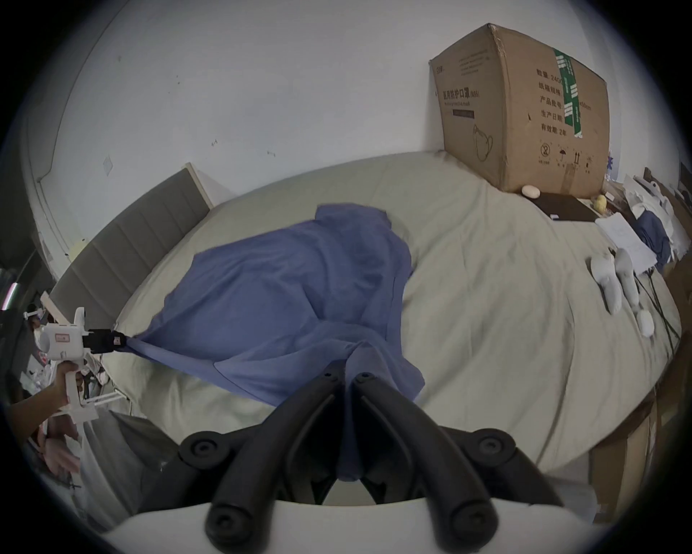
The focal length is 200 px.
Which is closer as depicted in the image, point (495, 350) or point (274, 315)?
point (495, 350)

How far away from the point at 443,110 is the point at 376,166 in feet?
1.58

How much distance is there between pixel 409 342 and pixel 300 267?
0.740ft

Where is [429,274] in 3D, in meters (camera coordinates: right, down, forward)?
(0.129, -0.005, 0.298)

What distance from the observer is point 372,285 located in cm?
29.5

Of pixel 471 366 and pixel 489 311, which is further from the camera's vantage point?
pixel 489 311

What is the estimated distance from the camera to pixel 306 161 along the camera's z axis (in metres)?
1.01

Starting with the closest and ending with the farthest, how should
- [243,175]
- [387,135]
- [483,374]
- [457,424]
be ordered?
[457,424], [483,374], [387,135], [243,175]

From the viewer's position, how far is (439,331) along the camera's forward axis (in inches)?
9.03

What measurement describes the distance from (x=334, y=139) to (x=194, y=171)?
97.7 cm

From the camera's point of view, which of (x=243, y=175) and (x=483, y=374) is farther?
(x=243, y=175)

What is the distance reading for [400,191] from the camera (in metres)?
0.54

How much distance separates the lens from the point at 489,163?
0.48 m

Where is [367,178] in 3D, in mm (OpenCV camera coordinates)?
(79, -358, 685)

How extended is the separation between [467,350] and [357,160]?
1.02 metres

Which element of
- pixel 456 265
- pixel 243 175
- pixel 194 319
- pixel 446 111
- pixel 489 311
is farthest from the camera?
pixel 243 175

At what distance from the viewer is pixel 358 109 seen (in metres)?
0.80

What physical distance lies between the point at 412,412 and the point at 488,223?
430mm

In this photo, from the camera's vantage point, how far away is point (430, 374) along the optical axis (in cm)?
19.6

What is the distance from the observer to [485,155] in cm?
48.4

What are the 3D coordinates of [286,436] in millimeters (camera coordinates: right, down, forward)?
(-19, 50, 50)

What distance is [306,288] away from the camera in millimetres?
319

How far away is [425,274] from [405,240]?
0.314 feet
